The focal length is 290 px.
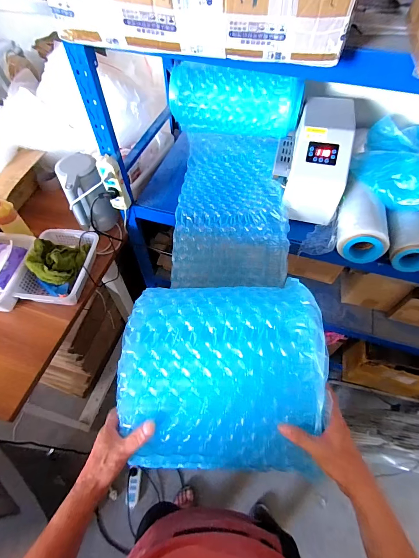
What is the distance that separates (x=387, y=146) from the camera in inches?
35.53

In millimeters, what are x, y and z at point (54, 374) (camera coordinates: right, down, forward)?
(-683, 422, 1266)

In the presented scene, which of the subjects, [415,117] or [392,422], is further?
[415,117]

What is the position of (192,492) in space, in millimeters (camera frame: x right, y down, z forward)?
(-73, 916, 1229)

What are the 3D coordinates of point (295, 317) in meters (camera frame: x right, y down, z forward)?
(0.154, 0.069, 0.516)

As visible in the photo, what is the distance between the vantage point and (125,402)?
1.571 ft

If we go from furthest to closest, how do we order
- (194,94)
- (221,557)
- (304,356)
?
(194,94)
(304,356)
(221,557)

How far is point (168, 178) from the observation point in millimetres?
1027

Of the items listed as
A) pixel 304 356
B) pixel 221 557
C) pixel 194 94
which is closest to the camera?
pixel 221 557

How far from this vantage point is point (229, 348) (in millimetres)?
492

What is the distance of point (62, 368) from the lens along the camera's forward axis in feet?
4.042

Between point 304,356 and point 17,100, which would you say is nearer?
point 304,356

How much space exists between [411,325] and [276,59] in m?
1.135

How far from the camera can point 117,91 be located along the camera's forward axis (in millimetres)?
998

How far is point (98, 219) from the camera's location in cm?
100.1

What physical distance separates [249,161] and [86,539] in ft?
5.247

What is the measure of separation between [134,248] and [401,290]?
1023 mm

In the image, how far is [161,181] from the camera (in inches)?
39.68

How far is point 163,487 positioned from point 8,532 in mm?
720

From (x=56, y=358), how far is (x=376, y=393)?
1.381 metres

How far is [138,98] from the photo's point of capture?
1.057 metres

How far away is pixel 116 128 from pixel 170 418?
3.358 feet
